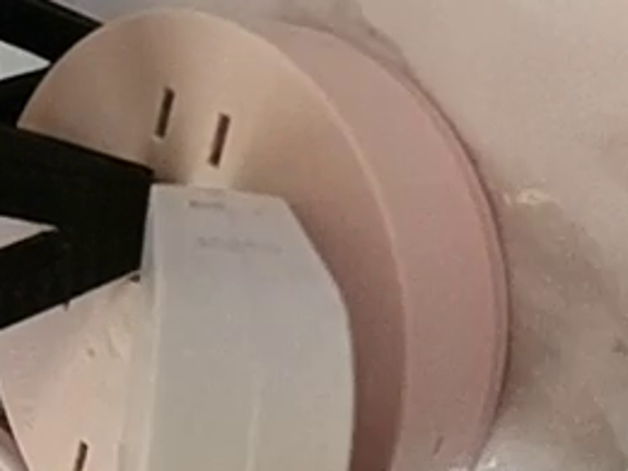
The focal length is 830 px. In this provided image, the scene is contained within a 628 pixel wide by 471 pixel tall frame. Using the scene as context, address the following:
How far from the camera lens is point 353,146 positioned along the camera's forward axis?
10.4cm

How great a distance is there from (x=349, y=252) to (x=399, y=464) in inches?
1.09

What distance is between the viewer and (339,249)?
10.4cm

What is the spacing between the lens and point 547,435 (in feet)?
0.399

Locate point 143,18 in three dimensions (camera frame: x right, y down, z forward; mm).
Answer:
(-27, -35, 128)

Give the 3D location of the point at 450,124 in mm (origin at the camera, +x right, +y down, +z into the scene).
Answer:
(21, -17, 129)

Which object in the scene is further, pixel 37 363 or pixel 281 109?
pixel 37 363

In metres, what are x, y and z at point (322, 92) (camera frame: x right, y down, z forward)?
(0.001, -0.018, 0.107)

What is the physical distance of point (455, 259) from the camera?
0.363ft

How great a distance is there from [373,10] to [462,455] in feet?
0.237

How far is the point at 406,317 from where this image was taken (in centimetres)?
10.0

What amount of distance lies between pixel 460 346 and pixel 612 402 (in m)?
0.026

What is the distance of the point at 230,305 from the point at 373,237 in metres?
0.034

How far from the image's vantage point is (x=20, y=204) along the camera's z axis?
0.110 meters

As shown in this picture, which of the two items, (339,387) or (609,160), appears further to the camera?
(609,160)

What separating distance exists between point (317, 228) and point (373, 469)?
31 mm

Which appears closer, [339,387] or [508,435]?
[339,387]

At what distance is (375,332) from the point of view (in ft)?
0.333

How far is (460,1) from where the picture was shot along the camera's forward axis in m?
0.125

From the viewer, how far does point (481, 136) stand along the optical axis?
126 millimetres

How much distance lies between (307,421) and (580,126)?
0.068 m

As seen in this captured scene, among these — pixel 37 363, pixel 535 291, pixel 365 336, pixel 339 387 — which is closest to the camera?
pixel 339 387

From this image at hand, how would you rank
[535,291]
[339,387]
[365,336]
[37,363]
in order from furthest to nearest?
[37,363], [535,291], [365,336], [339,387]
